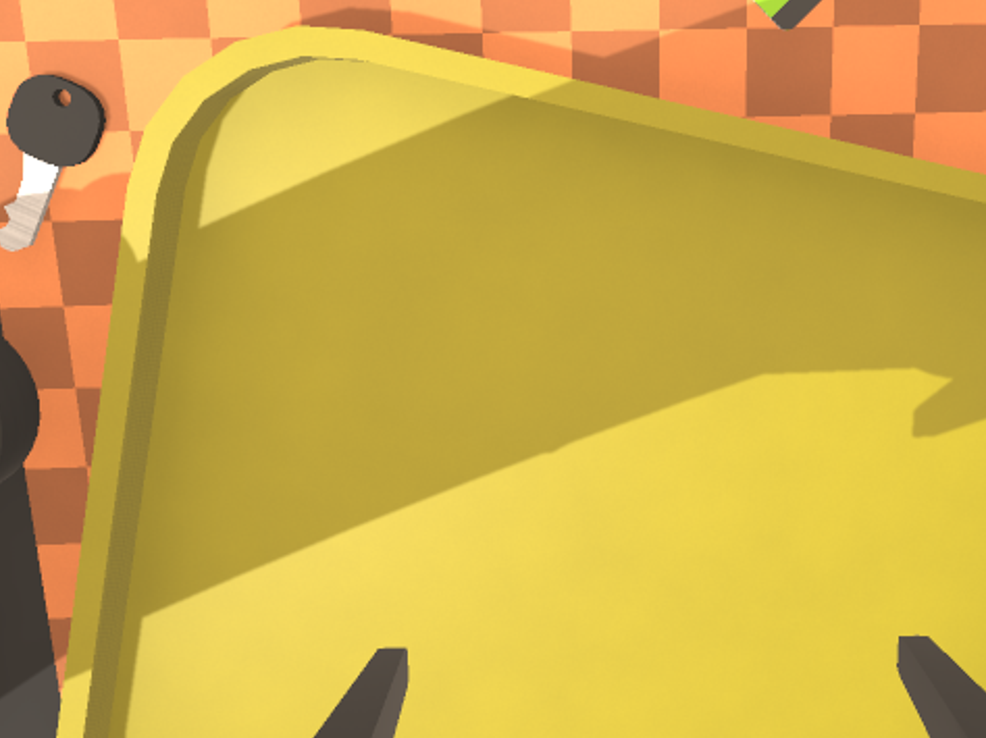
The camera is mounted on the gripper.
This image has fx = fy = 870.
side shift to align with the key (inches) = 5 to the left
TCP centering move for pixel <629, 154> (inches) = 0 to the left / 3 up
the tray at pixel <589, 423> L/R of the jaws = left
